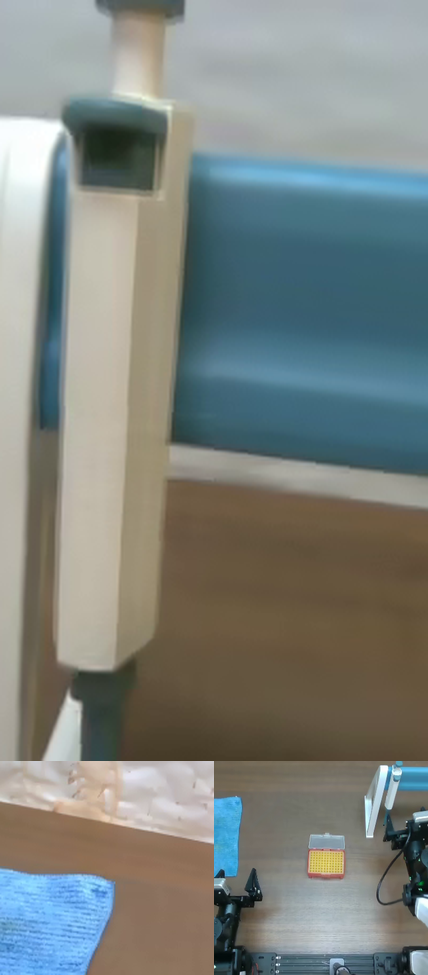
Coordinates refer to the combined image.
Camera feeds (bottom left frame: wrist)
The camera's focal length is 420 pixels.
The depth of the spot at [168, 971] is 14.2 inches.
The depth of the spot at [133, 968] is 14.3 inches.
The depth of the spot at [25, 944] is 14.9 inches.
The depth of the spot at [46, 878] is 18.5 inches.
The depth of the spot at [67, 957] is 14.4 inches.
